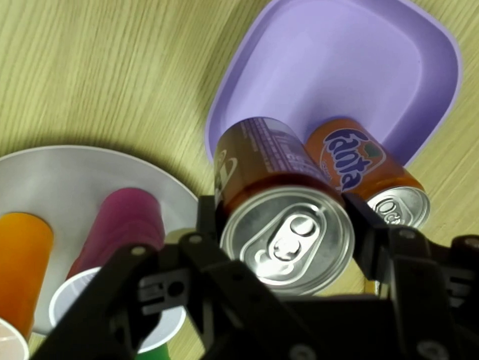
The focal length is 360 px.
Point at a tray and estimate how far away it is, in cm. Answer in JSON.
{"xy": [338, 59], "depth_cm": 29.4}
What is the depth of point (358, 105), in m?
0.32
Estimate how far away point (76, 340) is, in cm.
8.1
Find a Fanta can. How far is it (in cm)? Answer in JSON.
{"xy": [353, 155], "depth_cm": 26.9}
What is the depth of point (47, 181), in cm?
32.7
